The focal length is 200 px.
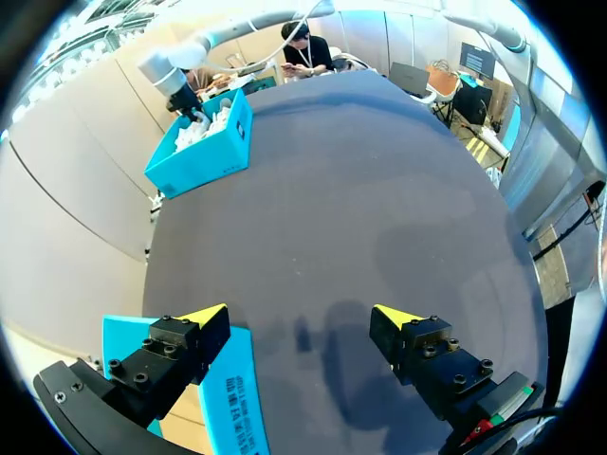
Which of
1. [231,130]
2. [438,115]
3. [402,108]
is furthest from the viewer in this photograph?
[438,115]

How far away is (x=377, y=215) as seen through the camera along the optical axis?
1.207ft

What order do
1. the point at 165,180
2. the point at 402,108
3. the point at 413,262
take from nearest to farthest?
the point at 413,262
the point at 165,180
the point at 402,108

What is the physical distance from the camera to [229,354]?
23.2 cm

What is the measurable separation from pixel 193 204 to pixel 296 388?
1.681ft

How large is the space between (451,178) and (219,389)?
1.950ft

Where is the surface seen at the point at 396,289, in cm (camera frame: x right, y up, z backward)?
(15.7, -9.5, -29.6)

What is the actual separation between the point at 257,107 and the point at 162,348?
2.967 ft

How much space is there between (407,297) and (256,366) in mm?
278

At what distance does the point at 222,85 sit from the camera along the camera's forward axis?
50.53 inches

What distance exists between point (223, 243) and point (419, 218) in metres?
0.41

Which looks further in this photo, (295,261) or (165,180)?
(165,180)

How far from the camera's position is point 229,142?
1.436 feet

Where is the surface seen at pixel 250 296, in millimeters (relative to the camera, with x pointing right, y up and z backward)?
(-93, -117, -346)

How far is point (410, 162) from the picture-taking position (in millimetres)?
416

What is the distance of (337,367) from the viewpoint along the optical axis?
25.8 centimetres

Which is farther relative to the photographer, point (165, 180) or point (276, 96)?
point (276, 96)

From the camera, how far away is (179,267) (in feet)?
1.36

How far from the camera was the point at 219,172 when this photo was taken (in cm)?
51.3

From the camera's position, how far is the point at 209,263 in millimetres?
401

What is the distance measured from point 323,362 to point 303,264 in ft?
0.57

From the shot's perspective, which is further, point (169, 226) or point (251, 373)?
point (169, 226)

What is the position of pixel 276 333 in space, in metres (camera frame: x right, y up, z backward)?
(-0.042, -0.169, -0.304)
